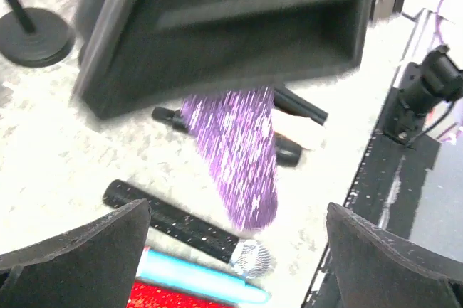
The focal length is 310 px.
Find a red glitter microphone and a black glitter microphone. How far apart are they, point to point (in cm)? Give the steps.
Red glitter microphone: at (159, 305), depth ≈ 36.8 cm
Black glitter microphone: at (241, 252), depth ≈ 39.4 cm
Gap across the image ≈ 11.3 cm
Depth gap = 39.4 − 36.8 = 2.6 cm
Straight-line distance = √(gap across the image² + depth gap²) = √(11.3² + 2.6²) = 11.6 cm
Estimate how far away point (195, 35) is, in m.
0.093
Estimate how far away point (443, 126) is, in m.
0.593
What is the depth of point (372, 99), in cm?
58.7
